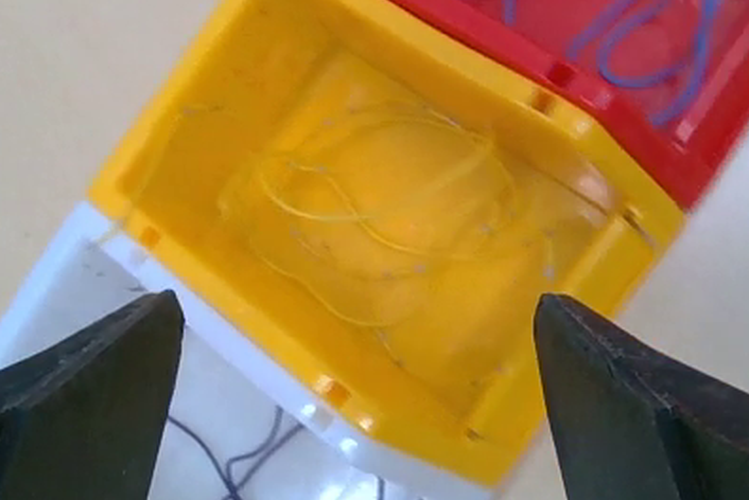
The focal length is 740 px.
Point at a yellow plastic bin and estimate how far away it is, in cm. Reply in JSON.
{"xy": [352, 182], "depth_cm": 32.1}
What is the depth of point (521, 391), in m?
0.253
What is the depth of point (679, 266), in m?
0.284
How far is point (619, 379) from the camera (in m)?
0.098
